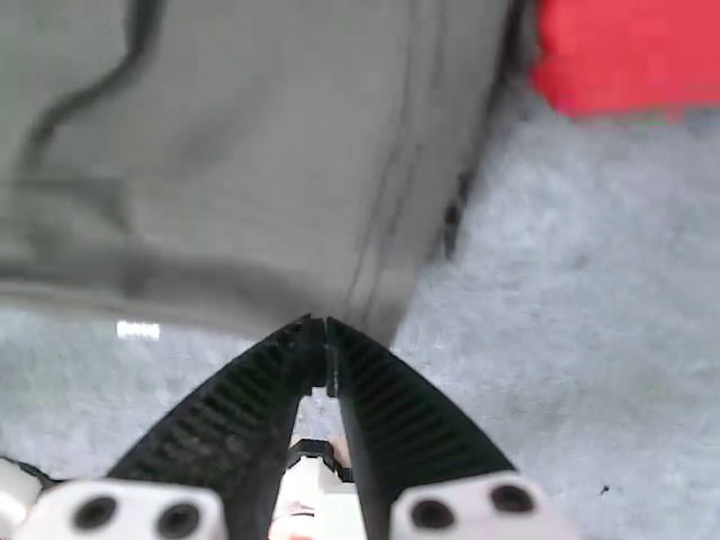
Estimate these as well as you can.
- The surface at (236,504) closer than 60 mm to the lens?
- No.
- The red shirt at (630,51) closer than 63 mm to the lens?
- No.
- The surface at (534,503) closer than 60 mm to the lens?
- No.
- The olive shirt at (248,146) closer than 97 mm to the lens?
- No.
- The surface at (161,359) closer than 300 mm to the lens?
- Yes.
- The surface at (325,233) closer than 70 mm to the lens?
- No.
